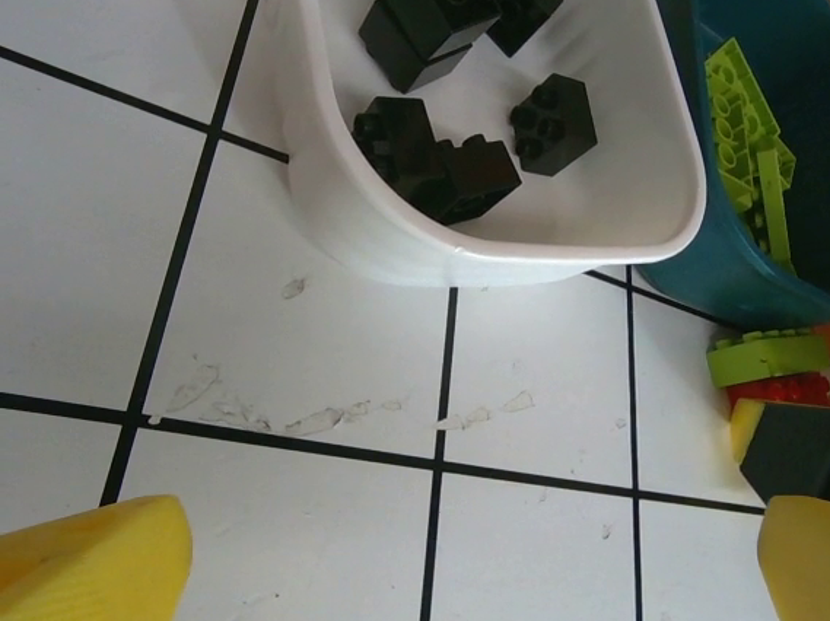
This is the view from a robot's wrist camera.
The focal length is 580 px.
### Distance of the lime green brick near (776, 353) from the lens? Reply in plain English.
Somewhere near 29 cm.

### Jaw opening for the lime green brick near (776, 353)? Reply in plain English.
The lime green brick near (776, 353): about 2 cm.

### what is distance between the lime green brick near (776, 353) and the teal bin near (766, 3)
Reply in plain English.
25 cm or so.

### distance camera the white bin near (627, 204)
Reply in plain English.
Close to 25 cm.

